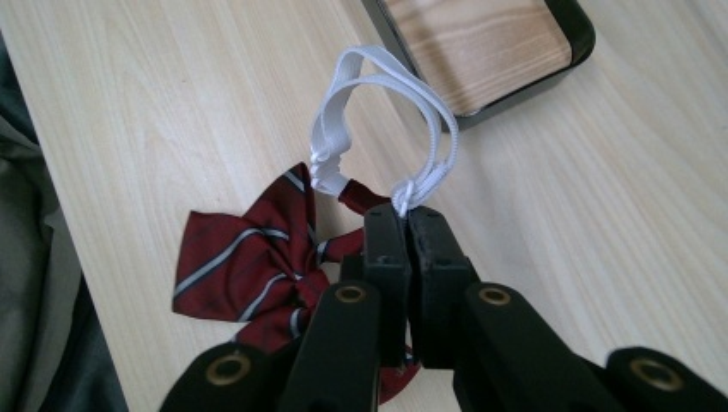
the point at (440, 339) camera distance (cm) = 7.6
white elastic strap position in the image = (387, 110)
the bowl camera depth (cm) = not in the image
